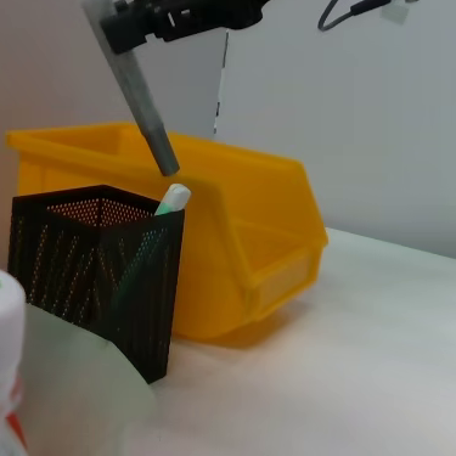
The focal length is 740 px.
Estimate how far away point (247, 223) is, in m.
0.63
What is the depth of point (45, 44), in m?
0.63
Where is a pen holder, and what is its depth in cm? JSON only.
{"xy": [99, 265], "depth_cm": 39.8}
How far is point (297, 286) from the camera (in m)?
0.57
